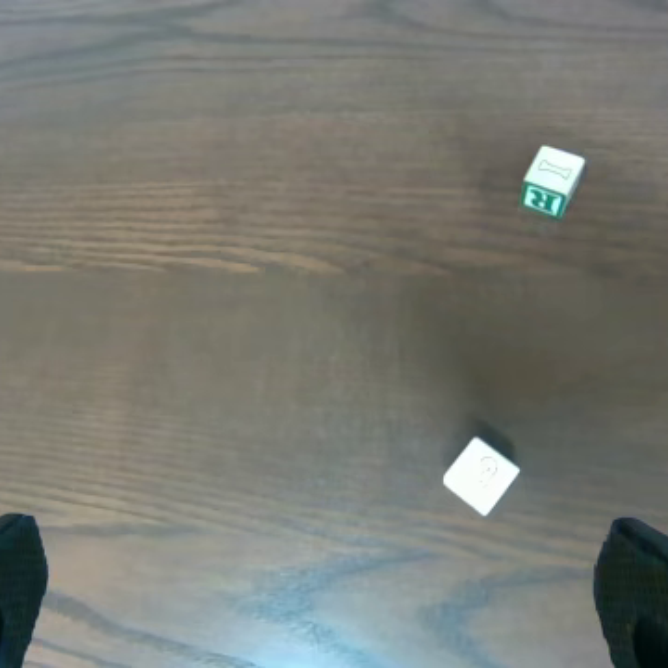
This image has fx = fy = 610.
How far to the left or right of where the gripper is pointing is the cube at x=555, y=173, in cm?
Answer: right: 15.4 cm
What's the distance to the cube at x=555, y=173 from the camera position, in cm?
Answer: about 38.6 cm
